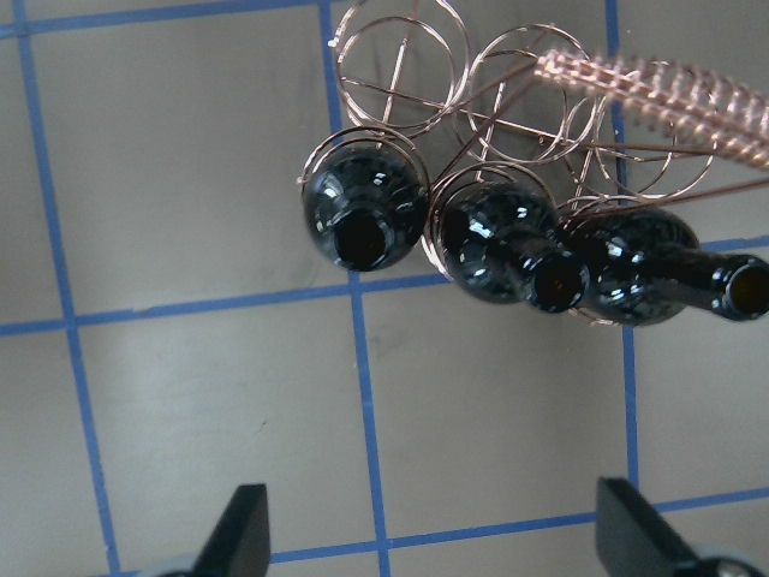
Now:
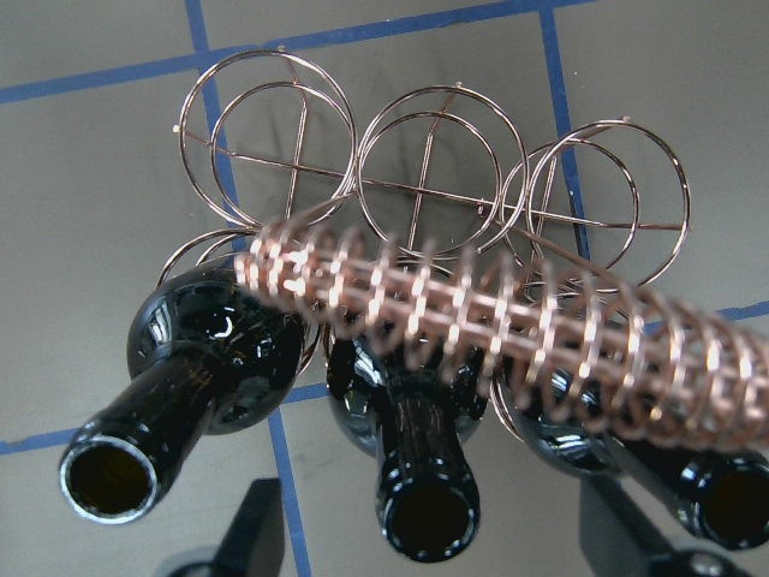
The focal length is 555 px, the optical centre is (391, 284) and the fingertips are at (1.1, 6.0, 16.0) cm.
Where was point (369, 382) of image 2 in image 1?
[481, 236]
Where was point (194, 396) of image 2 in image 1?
[380, 220]
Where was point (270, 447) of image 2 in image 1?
[351, 329]
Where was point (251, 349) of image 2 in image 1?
[400, 205]
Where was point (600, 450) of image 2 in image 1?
[646, 294]
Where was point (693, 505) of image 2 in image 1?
[720, 293]
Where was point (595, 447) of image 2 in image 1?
[642, 293]
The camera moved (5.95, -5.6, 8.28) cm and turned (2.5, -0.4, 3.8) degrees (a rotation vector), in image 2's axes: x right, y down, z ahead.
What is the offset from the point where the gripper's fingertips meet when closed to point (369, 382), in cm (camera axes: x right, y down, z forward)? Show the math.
In image 1: (481, 236)
Lens distortion: small
Corrected for the turn = (481, 236) rotated by (-2.5, 0.4, -3.8) degrees = (482, 254)
Disparity in y = 254 - 382 = -128 px
Pixels from centre = 254 - 284 = -30 px
Depth = (focal length * move down - pixels from centre * move ahead) / disparity = (555 * (-5.6) - (-30) * 8.28) / (-128) = (-3108 - (-248.4)) / (-128) = -2859.6 / (-128) = 22.3 cm
Right of the camera = (x - centre x) * depth / focal length = (369 - 391) * 22.3 / 555 = -0.9 cm
Down from the camera = (y - centre y) * depth / focal length = (382 - 284) * 22.3 / 555 = 3.9 cm
Offset = (right, down, depth) - fingertips = (-0.9, 3.9, 22.3) - (1.1, 6.0, 16.0) = (-2.0, -2.1, 6.3) cm
Between the fingers? no
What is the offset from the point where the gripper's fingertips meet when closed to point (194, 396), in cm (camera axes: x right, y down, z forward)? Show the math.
In image 1: (380, 220)
Lens distortion: small
Corrected for the turn = (380, 220) rotated by (-2.5, 0.4, -3.8) degrees = (381, 245)
Disparity in x = 381 - 194 = 187 px
Pixels from centre = 381 - 391 = -10 px
Depth = (focal length * move right - pixels from centre * move ahead) / disparity = (555 * 5.95 - (-10) * 8.28) / 187 = (3302.25 - (-82.8)) / 187 = 3385.05 / 187 = 18.1 cm
Right of the camera = (x - centre x) * depth / focal length = (194 - 391) * 18.1 / 555 = -6.4 cm
Down from the camera = (y - centre y) * depth / focal length = (396 - 284) * 18.1 / 555 = 3.7 cm
Offset = (right, down, depth) - fingertips = (-6.4, 3.7, 18.1) - (1.1, 6.0, 16.0) = (-7.5, -2.3, 2.1) cm
Between the fingers? no
